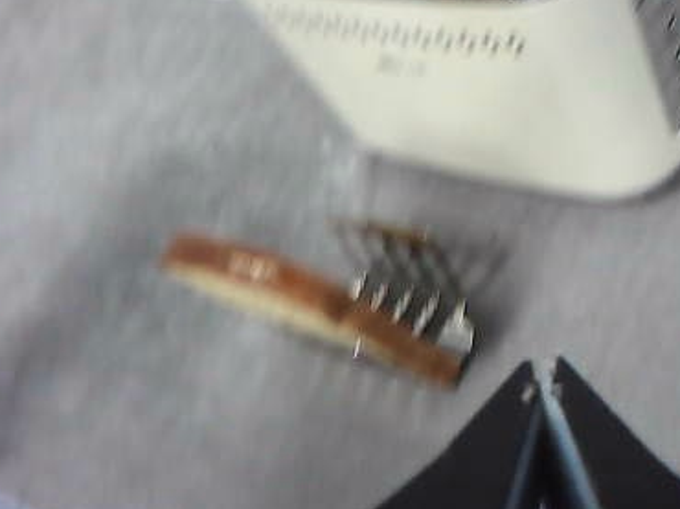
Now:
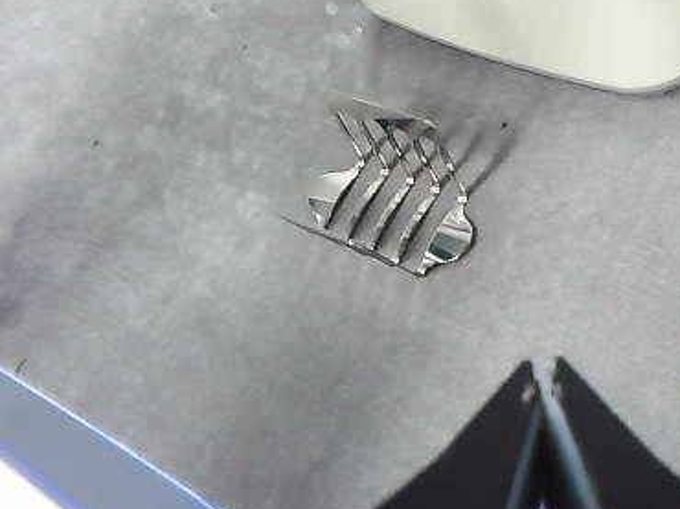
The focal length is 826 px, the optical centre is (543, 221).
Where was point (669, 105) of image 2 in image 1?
[648, 210]
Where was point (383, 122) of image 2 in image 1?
[381, 238]
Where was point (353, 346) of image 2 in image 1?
[356, 462]
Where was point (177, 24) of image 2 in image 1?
[180, 170]
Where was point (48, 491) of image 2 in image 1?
out of view
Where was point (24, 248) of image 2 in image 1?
[26, 391]
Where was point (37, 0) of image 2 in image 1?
[45, 157]
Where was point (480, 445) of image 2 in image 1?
on the gripper
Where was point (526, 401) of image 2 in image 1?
on the gripper
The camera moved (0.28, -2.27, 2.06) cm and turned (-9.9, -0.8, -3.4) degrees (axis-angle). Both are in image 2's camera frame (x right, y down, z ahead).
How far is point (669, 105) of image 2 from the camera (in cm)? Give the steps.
Same point in image 1: (648, 210)
Lens distortion: small
Without the rotation = (648, 210) rotated by (9.9, 0.8, 3.4) degrees = (666, 72)
Parallax in y = 72 - 105 = -33 px
Pixels from centre = 72 - 221 = -149 px
Depth = (focal length · move down - pixels from centre · move ahead) / parallax = (826 · (-2.27) - (-149) · 2.06) / (-33) = (-1875.02 - (-306.94)) / (-33) = -1568.08 / (-33) = 47.5 cm
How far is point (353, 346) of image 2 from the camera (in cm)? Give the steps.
Same point in image 1: (356, 462)
Lens distortion: small
Without the rotation = (356, 462) rotated by (9.9, 0.8, 3.4) degrees = (365, 302)
Parallax in y = 302 - 346 = -44 px
Pixels from centre = 302 - 221 = 81 px
Depth = (focal length · move down - pixels from centre · move ahead) / parallax = (826 · (-2.27) - 81 · 2.06) / (-44) = (-1875.02 - 166.86) / (-44) = -2041.88 / (-44) = 46.4 cm
